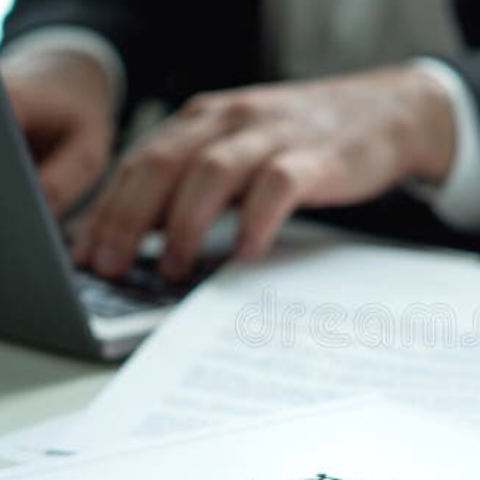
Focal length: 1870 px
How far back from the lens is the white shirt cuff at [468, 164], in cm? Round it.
87
